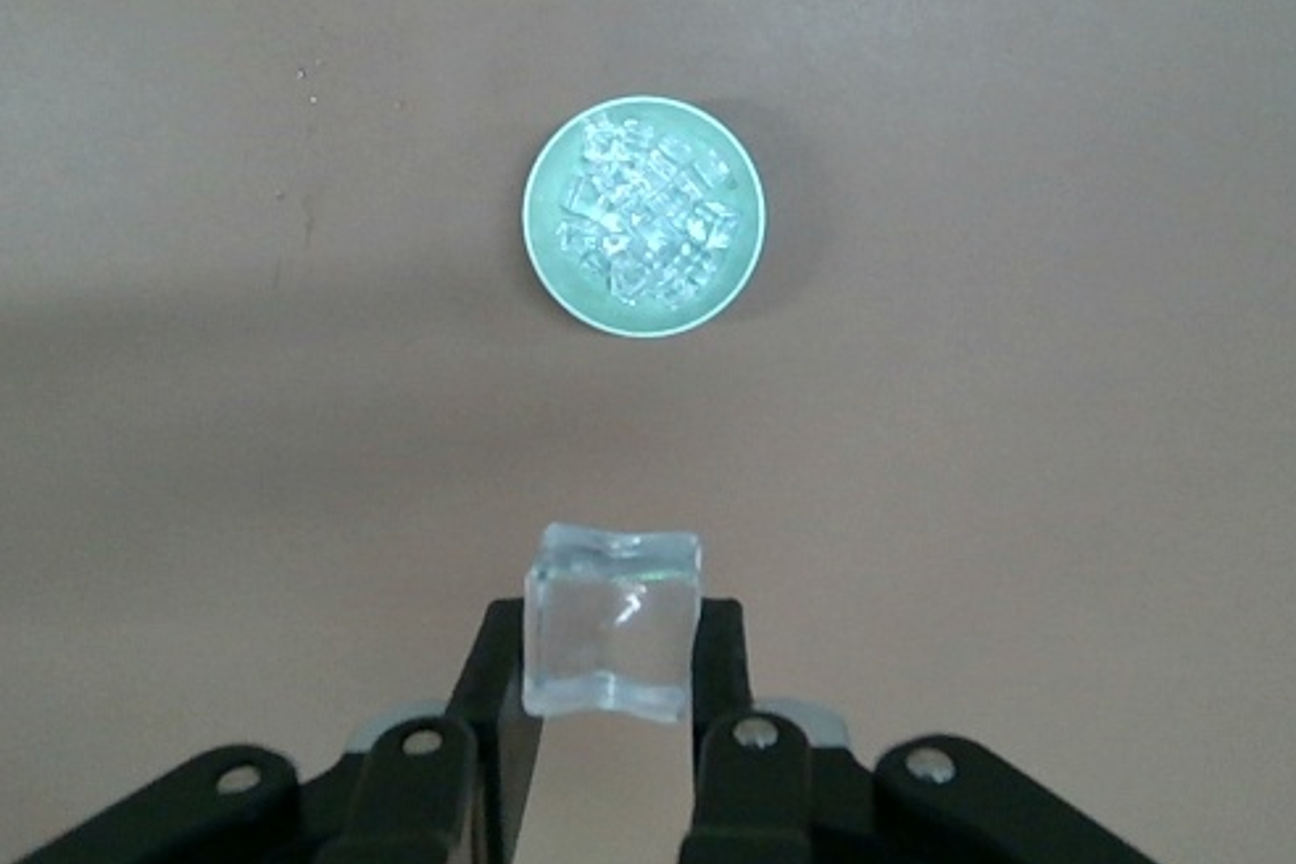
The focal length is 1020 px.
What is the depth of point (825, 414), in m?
0.64
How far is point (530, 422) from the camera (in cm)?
64.4
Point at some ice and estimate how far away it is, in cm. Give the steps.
Position in the image: (612, 601)
Opposite edges: (607, 710), (615, 534)
Size in pixels = √((615 − 607)² + (710 − 534)²) = 176 px
Actual size ≈ 2.6 cm
Distance = focal length × actual size ÷ size in pixels = 1020 × 2.6 ÷ 176 = 15.1 cm
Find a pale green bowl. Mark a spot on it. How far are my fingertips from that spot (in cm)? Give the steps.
Where the fingertips would meet: pixel (613, 654), depth ≈ 16.4 cm
Pale green bowl: pixel (578, 291), depth ≈ 59.7 cm
Forward = object depth − fingertip depth = 59.7 − 16.4 = 43.3 cm
Right of the fingertips ≈ -4.9 cm
Down from the fingertips ≈ -5.5 cm
Distance = √(forward² + right² + down²) = √(43.3² + (-4.9)² + (-5.5)²) = 43.9 cm
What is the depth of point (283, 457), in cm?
64.8
